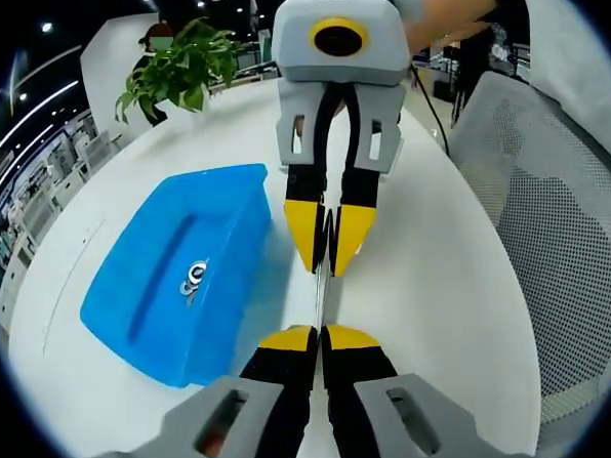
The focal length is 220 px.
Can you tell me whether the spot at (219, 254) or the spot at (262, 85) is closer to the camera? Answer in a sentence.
In the comparison between the spot at (219, 254) and the spot at (262, 85), the closer to the camera is the spot at (219, 254).
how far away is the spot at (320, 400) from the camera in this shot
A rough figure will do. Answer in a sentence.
The distance between the lens and the spot at (320, 400) is 9 cm.
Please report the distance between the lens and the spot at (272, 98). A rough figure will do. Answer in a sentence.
The spot at (272, 98) has a depth from the camera of 66 cm.
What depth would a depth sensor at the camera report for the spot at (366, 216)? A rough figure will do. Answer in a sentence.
The range from the camera to the spot at (366, 216) is 12 cm.
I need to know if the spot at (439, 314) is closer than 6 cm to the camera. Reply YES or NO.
NO.
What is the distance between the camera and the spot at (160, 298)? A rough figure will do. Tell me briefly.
The spot at (160, 298) is at a depth of 15 cm.
